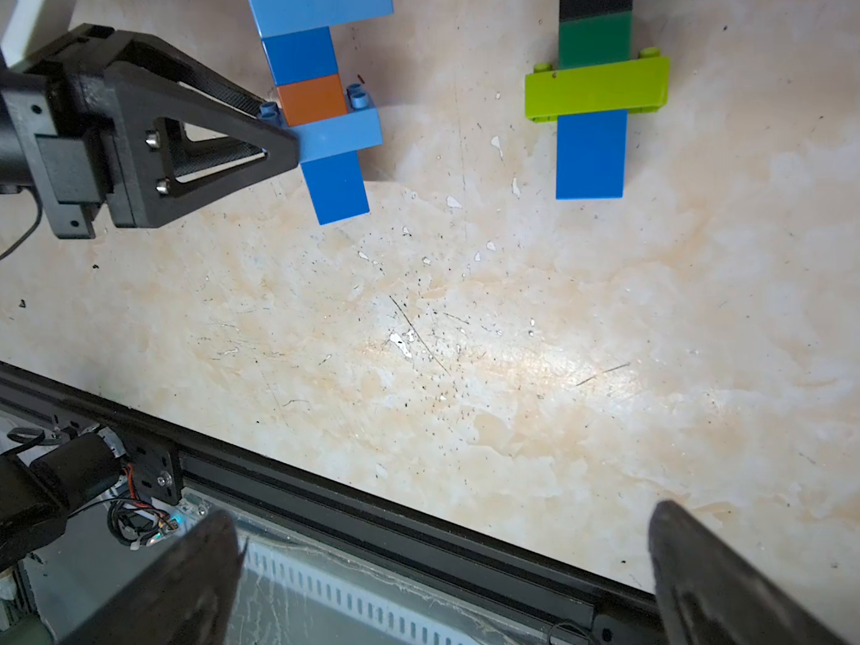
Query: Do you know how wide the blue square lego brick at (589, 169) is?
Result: About 0.031 m
